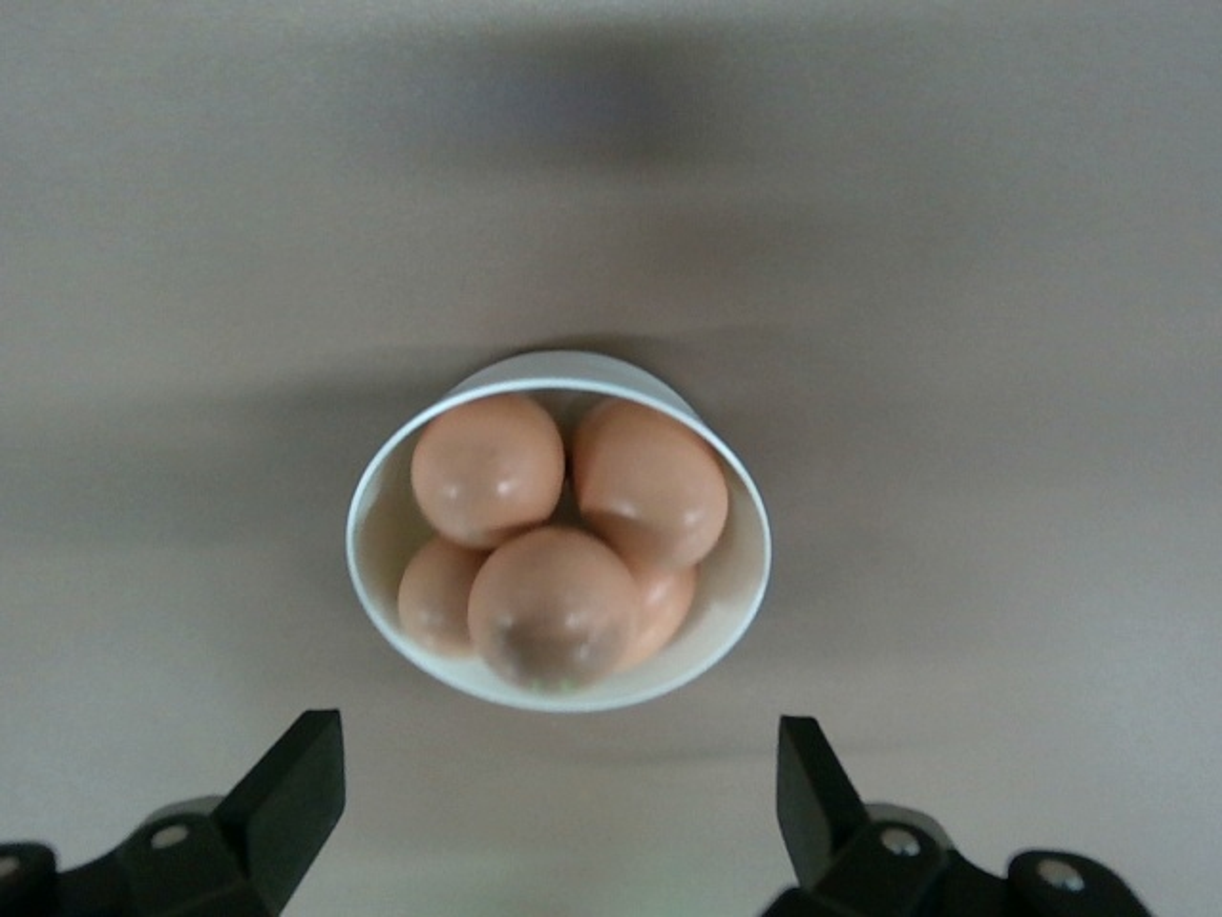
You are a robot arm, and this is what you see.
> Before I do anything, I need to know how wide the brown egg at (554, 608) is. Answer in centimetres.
About 4.4 cm.
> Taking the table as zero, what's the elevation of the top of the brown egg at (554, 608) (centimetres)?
About 7.8 cm.
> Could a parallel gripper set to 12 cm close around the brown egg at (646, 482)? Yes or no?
Yes.
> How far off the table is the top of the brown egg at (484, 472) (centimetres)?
About 5.3 cm.
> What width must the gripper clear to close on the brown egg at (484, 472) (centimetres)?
About 4.2 cm.
